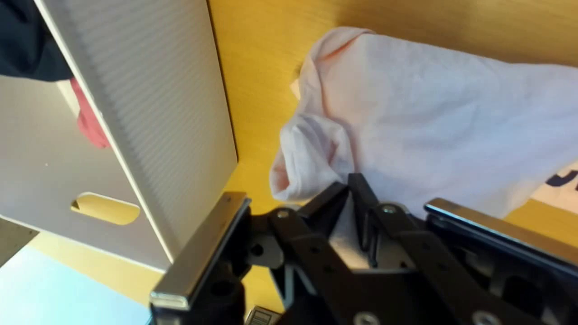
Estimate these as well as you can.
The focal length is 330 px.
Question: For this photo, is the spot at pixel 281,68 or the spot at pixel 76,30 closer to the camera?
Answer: spot at pixel 76,30

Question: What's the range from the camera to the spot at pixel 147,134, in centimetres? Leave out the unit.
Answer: 24.7

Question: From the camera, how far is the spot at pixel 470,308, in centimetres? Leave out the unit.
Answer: 7.4

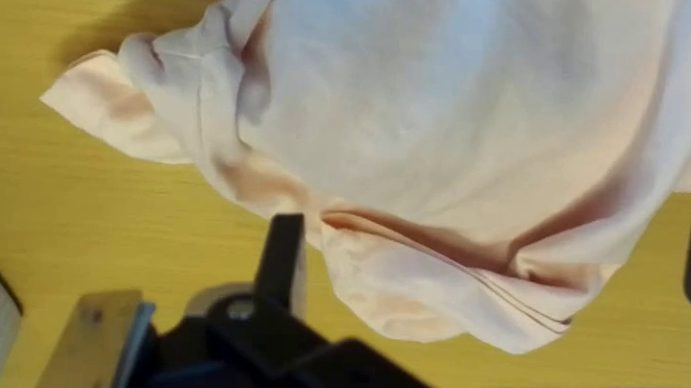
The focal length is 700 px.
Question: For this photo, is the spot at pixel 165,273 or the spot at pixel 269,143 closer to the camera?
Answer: spot at pixel 269,143

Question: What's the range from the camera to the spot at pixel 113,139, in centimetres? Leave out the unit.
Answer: 28.5

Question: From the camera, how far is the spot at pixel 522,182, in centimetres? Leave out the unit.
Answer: 24.0

